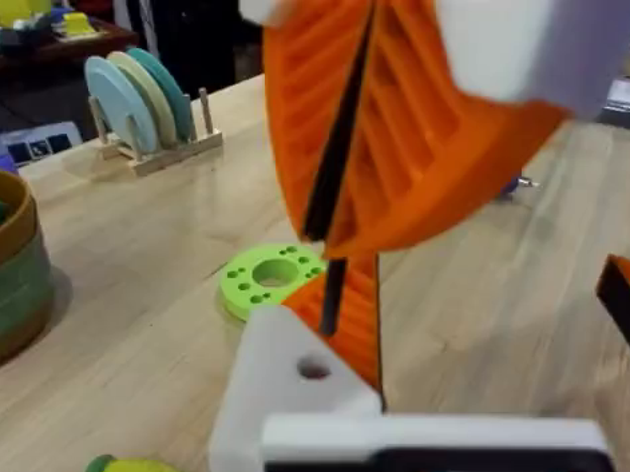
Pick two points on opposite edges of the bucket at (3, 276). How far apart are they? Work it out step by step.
Physical span ≈ 14.0 cm
Opposite edges: (4, 171), (4, 360)
Span in pixels = 360 - 171 = 189 px
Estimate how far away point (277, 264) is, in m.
0.426
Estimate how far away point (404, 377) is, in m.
0.354
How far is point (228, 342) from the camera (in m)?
0.370
